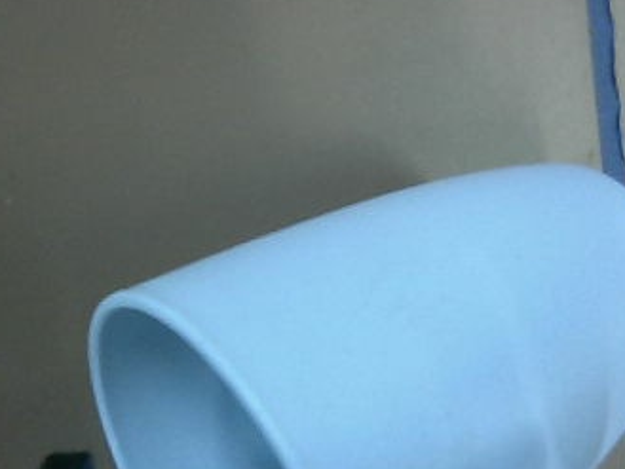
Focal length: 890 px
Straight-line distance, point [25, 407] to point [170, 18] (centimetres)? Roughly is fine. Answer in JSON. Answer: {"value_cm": 8}
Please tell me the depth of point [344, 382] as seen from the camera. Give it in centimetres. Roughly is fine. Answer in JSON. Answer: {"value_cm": 13}
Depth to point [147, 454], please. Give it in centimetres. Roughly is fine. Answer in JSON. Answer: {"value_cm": 17}
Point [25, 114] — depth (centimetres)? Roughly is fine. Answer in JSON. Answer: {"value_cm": 16}
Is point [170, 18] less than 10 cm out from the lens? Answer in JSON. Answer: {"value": false}
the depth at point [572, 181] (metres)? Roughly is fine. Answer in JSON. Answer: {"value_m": 0.18}
